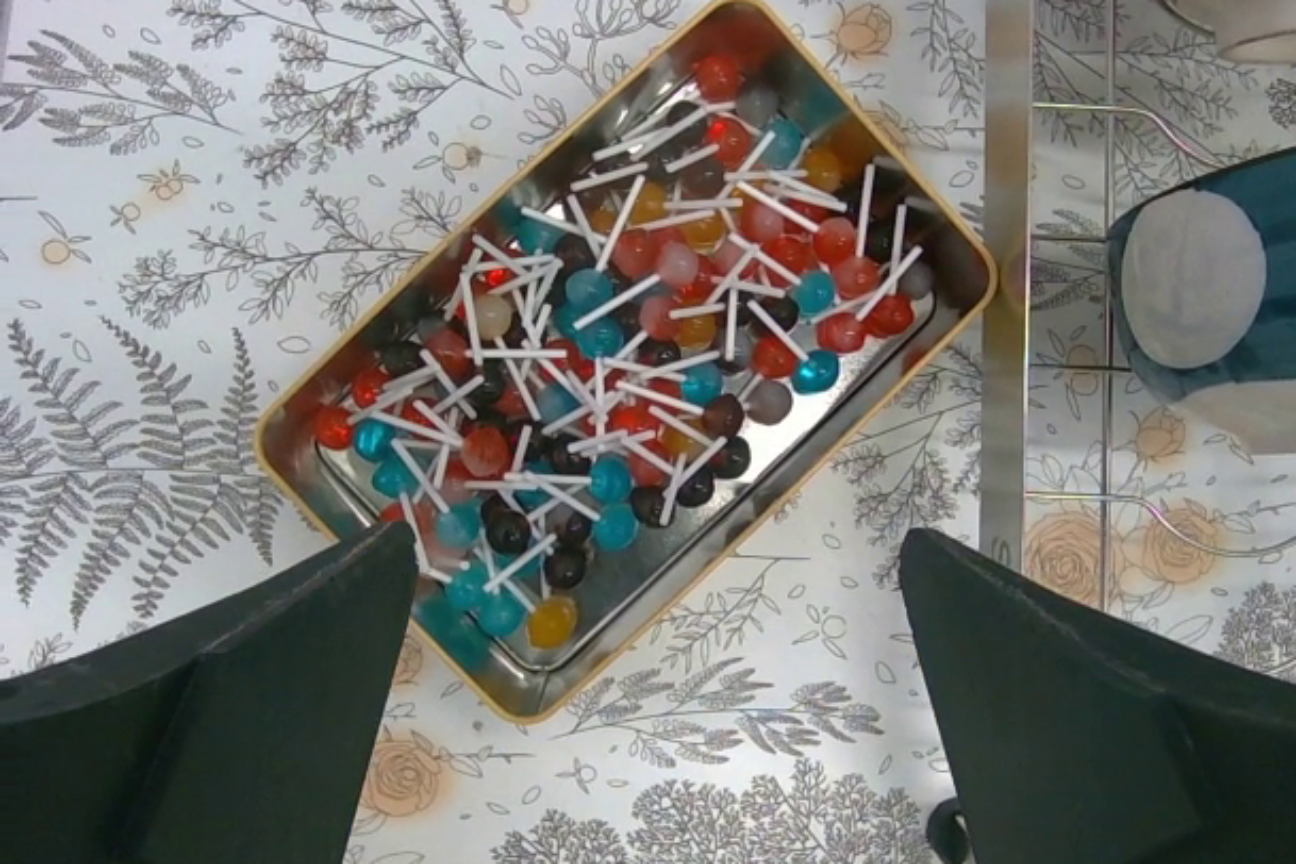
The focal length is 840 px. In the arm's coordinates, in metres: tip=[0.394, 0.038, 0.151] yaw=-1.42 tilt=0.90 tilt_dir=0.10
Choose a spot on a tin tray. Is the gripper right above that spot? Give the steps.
Tin tray: pixel (626, 590)
Going straight down, the gripper lands at: (636, 509)
Error right in the picture ≈ -0.003 m
Error up in the picture ≈ -0.028 m
Picture right, in the arm's axes = (cos(yaw), sin(yaw)) = (cos(-1.42), sin(-1.42)) = (0.150, -0.989)
Picture up, in the arm's axes = (-sin(yaw), cos(yaw)) = (0.989, 0.150)
Move = error right * picture right + error up * picture up = -0.003 * (0.150, -0.989) + (-0.028) * (0.989, 0.150) = (-0.028, -0.001) m
Target = tip + move = (0.394, 0.038) + (-0.028, -0.001) = (0.366, 0.037) m
Distance to move = sqrt((-0.028)^2 + (-0.001)^2) = 0.028 m
Lined up (within 0.02 m)? 0.028 >= 0.02, so no
